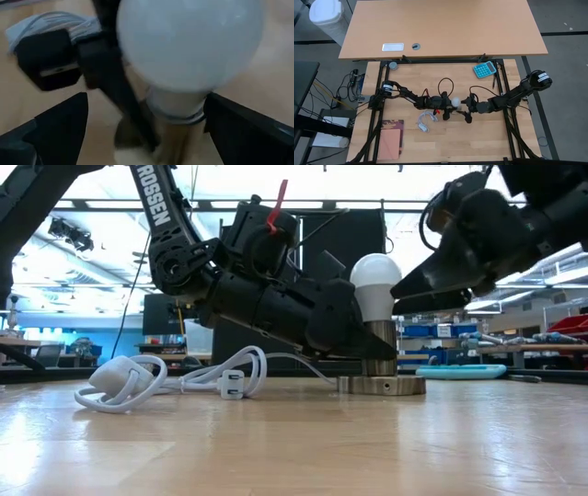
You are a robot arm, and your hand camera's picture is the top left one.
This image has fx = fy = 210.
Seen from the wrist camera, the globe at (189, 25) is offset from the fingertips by 0.4 inches to the right.
